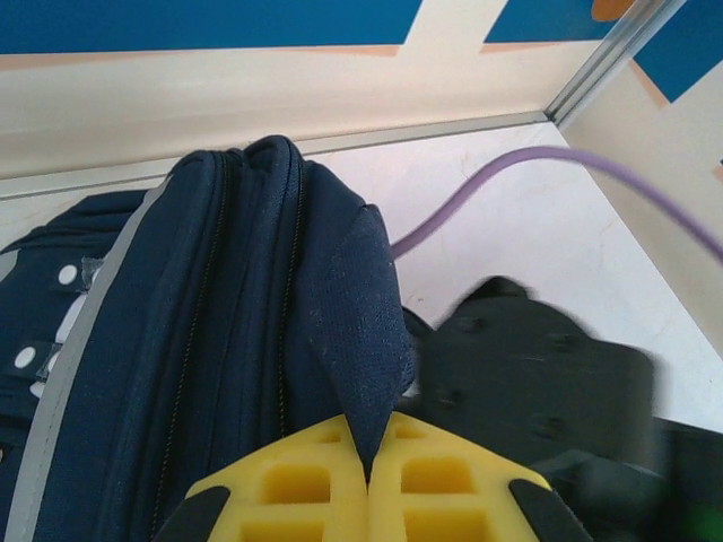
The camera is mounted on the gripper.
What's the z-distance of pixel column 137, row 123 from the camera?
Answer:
18.3in or so.
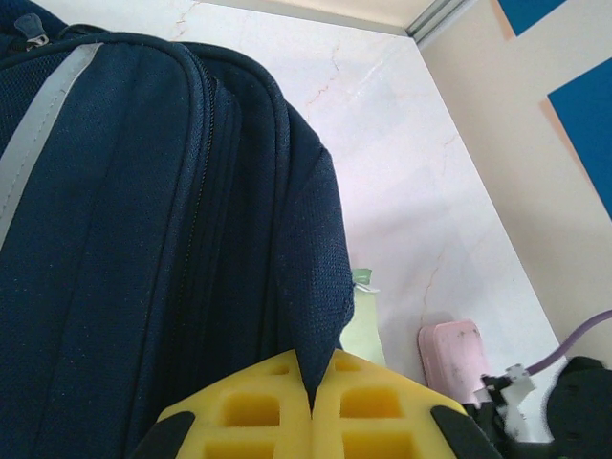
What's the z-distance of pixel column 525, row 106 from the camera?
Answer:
24.9in or so.
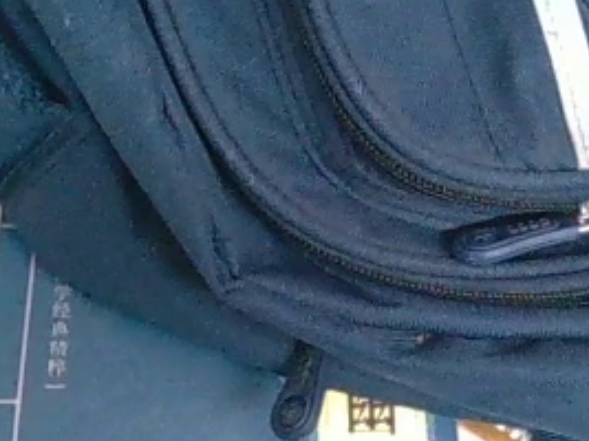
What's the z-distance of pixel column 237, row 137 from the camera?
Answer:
7.6in or so.
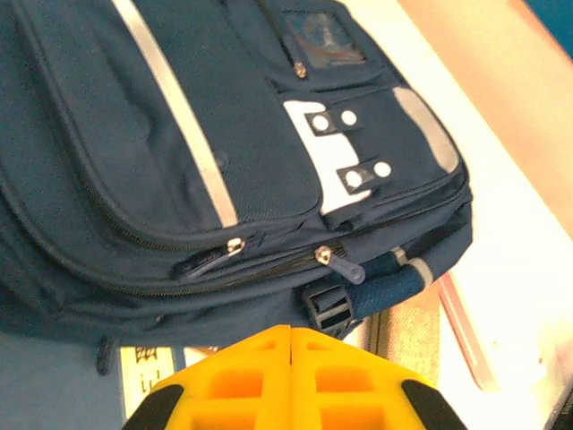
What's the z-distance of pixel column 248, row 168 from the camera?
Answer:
8.7in or so.
